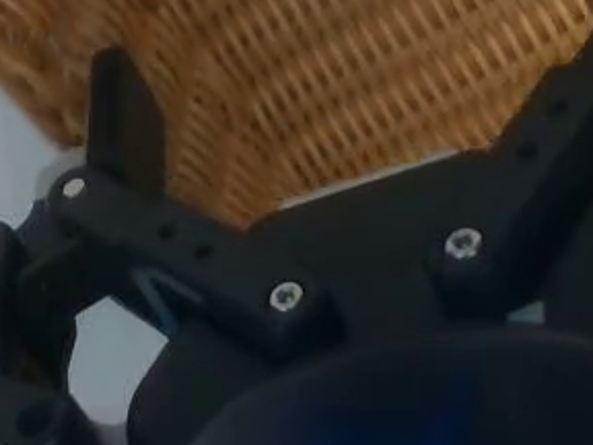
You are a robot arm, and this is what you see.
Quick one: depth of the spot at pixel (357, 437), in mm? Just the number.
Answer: 115
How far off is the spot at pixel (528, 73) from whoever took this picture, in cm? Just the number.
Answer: 39.5
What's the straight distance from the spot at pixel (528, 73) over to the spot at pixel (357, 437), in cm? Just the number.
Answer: 29.4
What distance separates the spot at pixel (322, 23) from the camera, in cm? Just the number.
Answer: 37.5
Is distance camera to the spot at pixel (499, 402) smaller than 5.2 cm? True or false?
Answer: false
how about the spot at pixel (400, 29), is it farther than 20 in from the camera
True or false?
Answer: false
